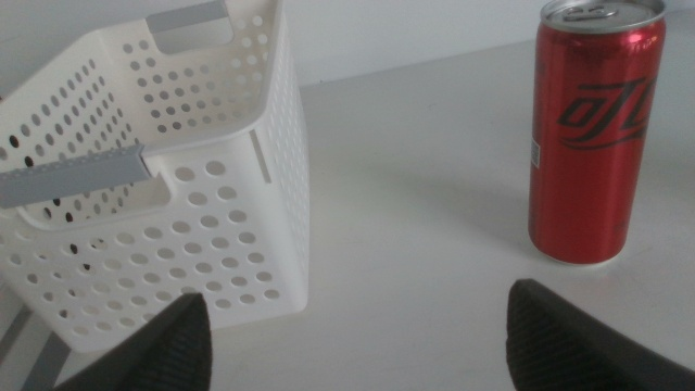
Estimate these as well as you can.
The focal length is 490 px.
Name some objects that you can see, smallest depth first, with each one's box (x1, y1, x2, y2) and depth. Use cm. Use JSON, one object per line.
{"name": "red soda can", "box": [529, 0, 666, 264], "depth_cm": 22.2}
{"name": "white plastic basket", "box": [0, 0, 308, 352], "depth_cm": 23.0}

